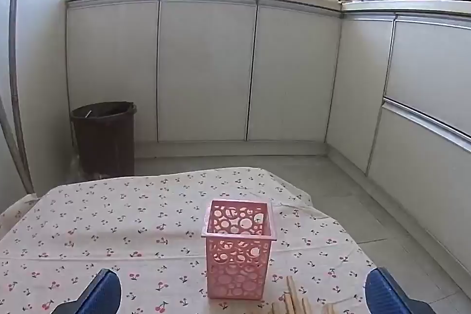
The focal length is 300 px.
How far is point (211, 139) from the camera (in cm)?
136.0
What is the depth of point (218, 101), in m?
1.27
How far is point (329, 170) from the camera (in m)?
1.39
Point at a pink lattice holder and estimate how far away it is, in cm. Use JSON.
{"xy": [233, 269], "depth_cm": 33.6}
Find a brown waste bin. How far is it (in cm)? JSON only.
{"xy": [102, 128], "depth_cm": 93.6}
